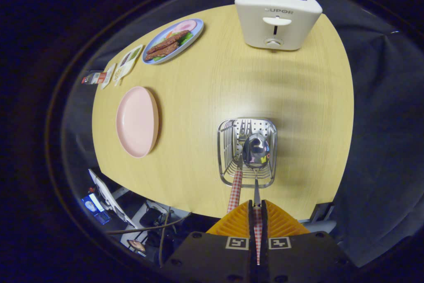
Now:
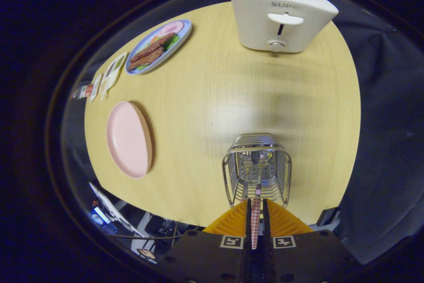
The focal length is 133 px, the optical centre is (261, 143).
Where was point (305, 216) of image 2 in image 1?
[298, 210]
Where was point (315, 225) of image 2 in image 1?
[309, 221]
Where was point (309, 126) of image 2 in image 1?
[302, 117]
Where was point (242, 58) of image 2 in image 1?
[245, 55]
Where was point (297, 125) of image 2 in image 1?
[292, 117]
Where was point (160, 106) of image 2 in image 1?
[170, 93]
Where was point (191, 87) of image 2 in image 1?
[200, 78]
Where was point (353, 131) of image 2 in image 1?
[347, 125]
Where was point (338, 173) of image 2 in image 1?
[331, 165]
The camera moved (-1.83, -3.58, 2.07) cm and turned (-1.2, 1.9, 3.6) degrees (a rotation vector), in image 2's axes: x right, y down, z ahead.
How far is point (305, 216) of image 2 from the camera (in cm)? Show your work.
Match in image 1: (298, 210)
Lens distortion: too large to triangulate
Estimated depth ≈ 28.8 cm
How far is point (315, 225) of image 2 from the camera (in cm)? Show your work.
Match in image 1: (309, 221)
Lens distortion: too large to triangulate
Estimated depth ≈ 30.7 cm
